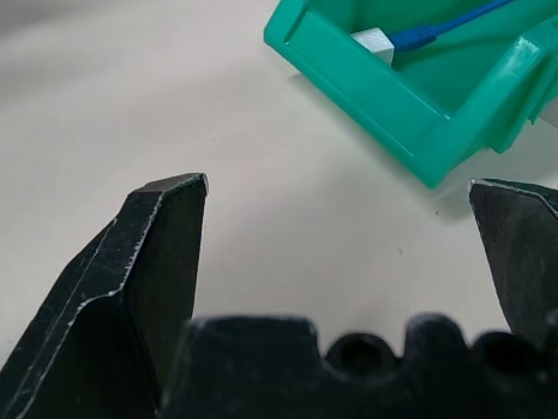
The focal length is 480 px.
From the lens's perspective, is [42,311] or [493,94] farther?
[493,94]

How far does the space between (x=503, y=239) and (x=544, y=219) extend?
0.54 inches

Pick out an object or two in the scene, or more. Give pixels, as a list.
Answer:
- white coupler (373, 43)

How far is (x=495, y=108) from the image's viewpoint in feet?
0.54

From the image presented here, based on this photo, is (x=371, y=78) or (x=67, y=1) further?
(x=67, y=1)

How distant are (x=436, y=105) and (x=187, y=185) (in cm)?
12.4

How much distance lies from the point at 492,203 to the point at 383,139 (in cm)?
11.0

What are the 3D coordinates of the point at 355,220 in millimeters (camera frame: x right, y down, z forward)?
(34, 5, 209)

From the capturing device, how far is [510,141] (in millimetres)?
196

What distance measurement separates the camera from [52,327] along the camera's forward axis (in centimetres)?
5.8

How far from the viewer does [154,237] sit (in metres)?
0.07

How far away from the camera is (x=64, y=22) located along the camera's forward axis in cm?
29.7

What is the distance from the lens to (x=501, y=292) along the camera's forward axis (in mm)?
88

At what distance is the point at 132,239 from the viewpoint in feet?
0.22

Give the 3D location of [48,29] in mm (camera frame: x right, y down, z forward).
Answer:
(-141, -111, 293)

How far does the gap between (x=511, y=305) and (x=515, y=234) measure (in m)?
0.01

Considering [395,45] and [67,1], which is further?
[67,1]

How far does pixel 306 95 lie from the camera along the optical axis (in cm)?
25.5
